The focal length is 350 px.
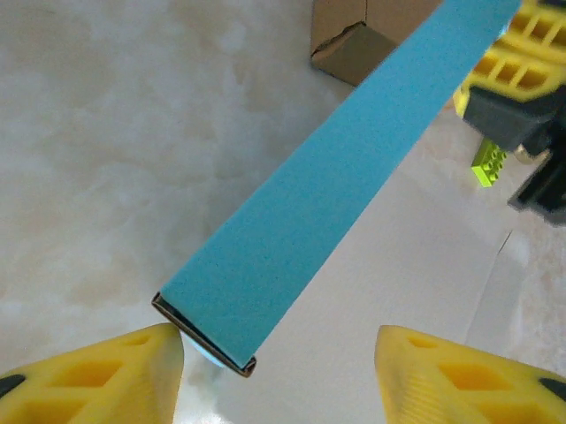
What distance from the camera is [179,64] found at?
204 mm

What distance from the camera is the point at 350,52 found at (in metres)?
0.239

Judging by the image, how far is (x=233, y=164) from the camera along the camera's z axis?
220 mm

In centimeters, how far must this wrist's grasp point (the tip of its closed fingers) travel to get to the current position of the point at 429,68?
10.4

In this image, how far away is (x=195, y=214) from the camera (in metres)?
0.205

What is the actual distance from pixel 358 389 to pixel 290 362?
0.071 metres

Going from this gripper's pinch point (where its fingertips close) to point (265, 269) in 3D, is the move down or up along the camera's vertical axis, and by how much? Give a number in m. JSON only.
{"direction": "up", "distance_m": 0.020}

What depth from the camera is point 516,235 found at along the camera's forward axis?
41.3 centimetres

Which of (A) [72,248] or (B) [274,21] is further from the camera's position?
(B) [274,21]

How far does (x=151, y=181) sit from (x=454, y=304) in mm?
303

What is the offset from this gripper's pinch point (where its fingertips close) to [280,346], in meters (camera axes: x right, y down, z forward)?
(0.002, 0.053, 0.137)

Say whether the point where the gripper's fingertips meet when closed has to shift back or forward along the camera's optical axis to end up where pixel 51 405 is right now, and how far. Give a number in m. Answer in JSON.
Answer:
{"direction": "back", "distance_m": 0.035}

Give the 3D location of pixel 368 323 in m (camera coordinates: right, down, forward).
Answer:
(0.072, 0.086, 0.275)

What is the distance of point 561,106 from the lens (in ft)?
0.478

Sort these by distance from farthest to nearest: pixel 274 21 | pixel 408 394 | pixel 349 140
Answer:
pixel 274 21, pixel 349 140, pixel 408 394

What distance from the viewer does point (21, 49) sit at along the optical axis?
0.164 meters

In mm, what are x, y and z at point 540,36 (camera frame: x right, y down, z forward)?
(124, -84, 162)

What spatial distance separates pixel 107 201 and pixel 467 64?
6.83 inches

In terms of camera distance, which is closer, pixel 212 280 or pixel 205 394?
pixel 212 280

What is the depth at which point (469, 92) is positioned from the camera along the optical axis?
0.170m

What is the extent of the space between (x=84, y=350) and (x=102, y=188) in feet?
0.408

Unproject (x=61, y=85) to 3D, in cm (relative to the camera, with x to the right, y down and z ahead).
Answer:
(-10.8, -6.5, 17.2)

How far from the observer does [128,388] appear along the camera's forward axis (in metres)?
0.062

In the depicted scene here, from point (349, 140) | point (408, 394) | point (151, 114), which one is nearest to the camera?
point (408, 394)

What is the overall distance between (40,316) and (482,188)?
407 mm

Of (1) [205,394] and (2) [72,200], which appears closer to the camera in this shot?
(2) [72,200]

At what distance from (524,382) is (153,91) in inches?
7.97
